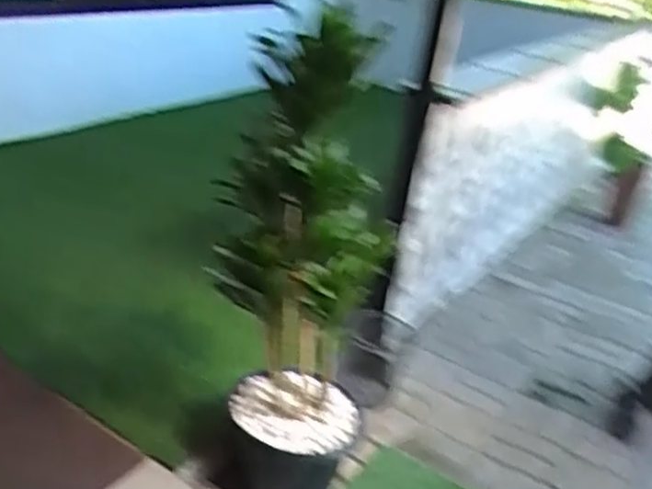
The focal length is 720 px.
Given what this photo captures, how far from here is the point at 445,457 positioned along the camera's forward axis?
7.551ft

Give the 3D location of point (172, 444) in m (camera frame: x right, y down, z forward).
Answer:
(-0.418, 0.546, 1.909)

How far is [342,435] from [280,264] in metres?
0.53

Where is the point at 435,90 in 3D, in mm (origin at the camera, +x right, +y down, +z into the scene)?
(318, -452, 2161)

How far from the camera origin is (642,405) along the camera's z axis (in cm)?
242.6

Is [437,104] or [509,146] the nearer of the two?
[437,104]

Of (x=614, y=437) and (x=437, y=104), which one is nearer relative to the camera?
(x=437, y=104)

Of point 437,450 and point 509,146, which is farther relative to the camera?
point 509,146

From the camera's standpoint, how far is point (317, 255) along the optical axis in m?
1.72

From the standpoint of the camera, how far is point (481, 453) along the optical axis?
2.34 metres

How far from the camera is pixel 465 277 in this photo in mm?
2709

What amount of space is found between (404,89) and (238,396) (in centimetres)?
108.3

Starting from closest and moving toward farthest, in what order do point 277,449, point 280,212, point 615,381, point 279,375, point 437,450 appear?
1. point 280,212
2. point 277,449
3. point 279,375
4. point 437,450
5. point 615,381

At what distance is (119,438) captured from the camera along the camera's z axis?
1928 millimetres

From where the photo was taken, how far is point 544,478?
226.7 cm

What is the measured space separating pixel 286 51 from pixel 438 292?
1.33 metres

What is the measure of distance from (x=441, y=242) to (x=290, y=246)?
0.91 meters

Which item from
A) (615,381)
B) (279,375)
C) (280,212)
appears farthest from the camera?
(615,381)

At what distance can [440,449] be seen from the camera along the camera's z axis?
234.2cm

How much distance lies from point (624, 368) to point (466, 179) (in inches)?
35.15

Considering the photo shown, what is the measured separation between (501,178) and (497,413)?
899mm

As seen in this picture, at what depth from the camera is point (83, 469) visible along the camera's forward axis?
1880mm

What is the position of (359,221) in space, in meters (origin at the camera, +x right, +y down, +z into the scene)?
(0.081, -0.059, 1.820)
